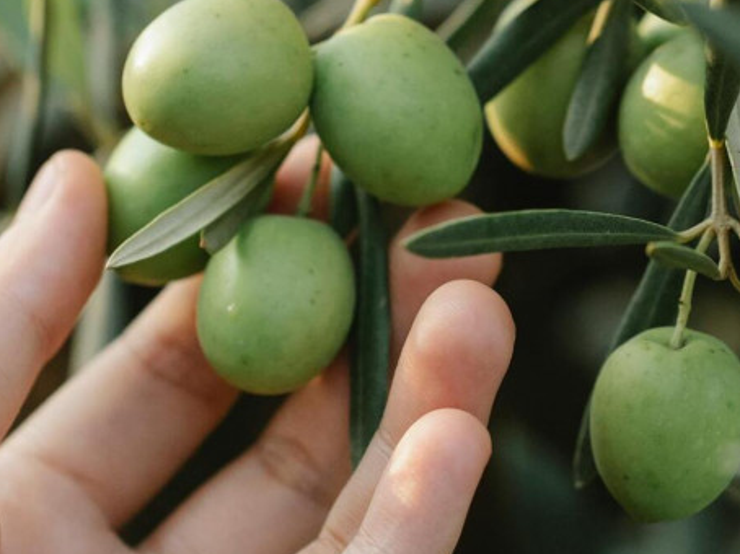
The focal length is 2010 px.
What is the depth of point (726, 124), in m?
0.22
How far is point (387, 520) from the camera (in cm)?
26.7
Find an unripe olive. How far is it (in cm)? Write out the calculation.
Pixel: (669, 422)
Opposite edges: (651, 520), (687, 331)
Apparent span = sqrt((687 - 651)^2 + (520 - 331)^2) = 192 px
Actual span: about 2.2 cm
Distance from the camera = focal length * actual span / apparent span = 2010 * 2.2 / 192 = 23.0 cm
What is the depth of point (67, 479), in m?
0.33
